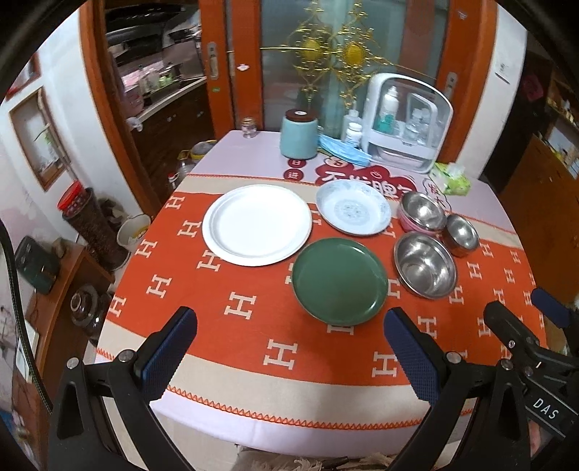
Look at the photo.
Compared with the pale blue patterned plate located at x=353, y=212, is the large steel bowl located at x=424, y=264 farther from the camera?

No

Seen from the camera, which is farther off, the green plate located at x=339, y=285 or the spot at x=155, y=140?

The spot at x=155, y=140

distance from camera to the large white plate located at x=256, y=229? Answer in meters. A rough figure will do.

0.46 m

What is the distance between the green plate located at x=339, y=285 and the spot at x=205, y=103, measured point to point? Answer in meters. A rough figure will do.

2.08 m

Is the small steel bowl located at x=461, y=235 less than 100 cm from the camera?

Yes

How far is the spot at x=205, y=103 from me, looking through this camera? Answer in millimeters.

1666 mm

